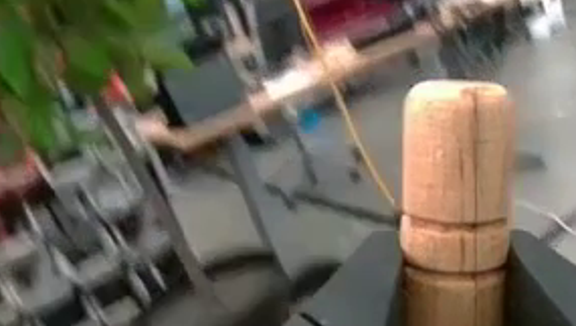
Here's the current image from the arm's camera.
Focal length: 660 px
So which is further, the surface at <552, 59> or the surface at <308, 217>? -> The surface at <552, 59>
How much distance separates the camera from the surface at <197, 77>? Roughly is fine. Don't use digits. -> Two hundred fourteen centimetres
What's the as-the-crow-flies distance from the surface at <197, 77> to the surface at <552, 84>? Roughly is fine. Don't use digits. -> Two hundred fifty-one centimetres
